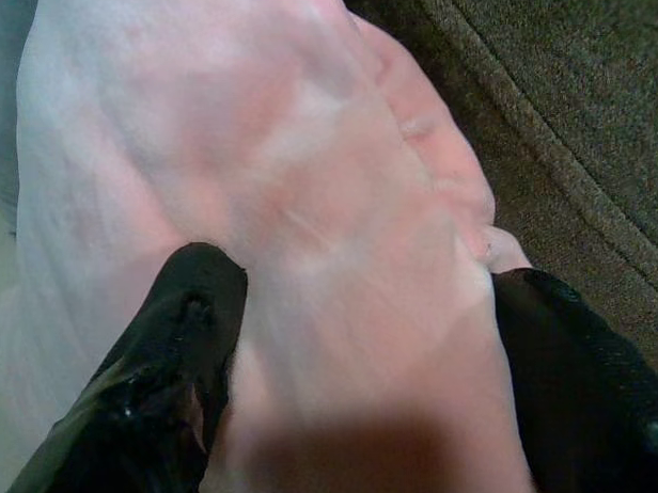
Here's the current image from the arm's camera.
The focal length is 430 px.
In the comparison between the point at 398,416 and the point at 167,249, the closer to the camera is the point at 398,416.
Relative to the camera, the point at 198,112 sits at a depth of 93 mm.
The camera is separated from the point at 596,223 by 127 mm.
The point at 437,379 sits 75 mm from the camera.
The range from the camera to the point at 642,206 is 117 mm.
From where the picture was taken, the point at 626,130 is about 108 mm away.
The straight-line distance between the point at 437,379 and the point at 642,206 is 86 mm.
